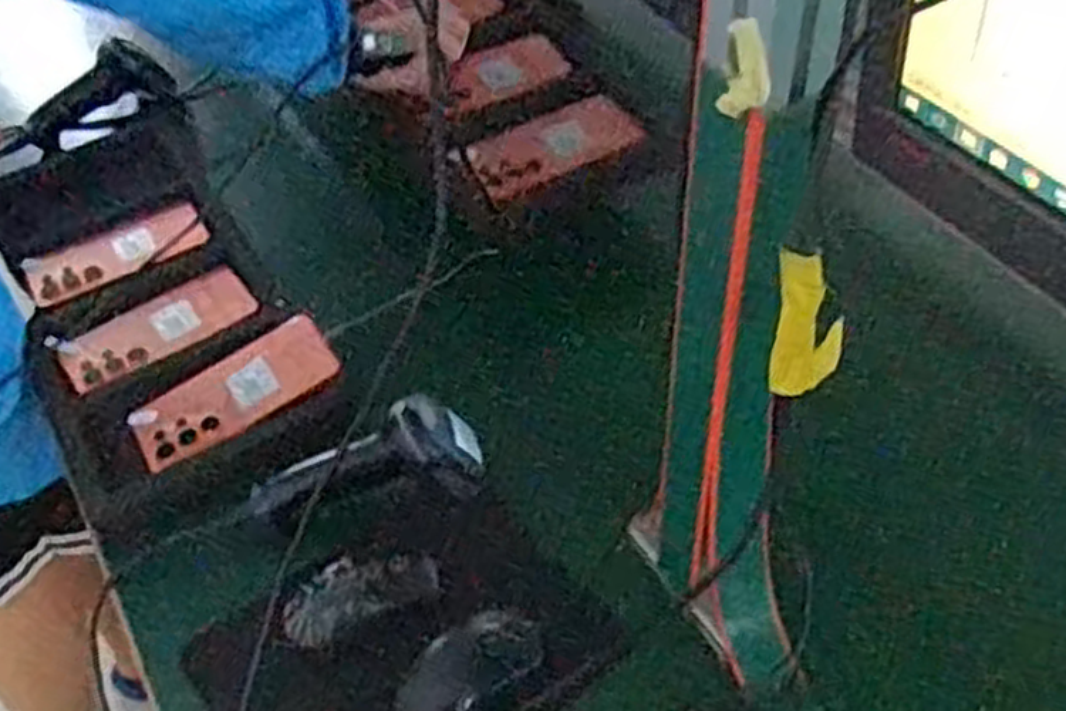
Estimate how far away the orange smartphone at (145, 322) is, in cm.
93.7
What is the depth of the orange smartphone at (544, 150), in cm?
96.6
